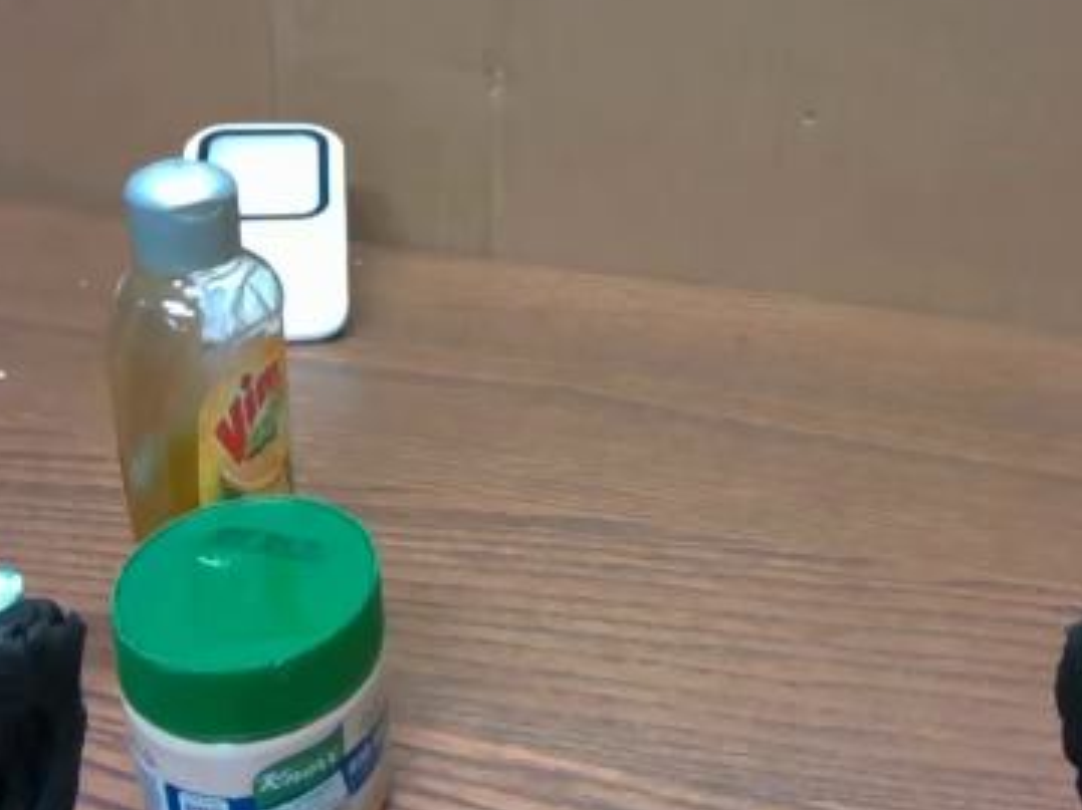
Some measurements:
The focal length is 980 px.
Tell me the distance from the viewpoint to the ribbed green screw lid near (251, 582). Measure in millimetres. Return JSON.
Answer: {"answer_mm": 246}
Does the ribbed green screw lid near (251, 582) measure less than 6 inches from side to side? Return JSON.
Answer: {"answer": true}
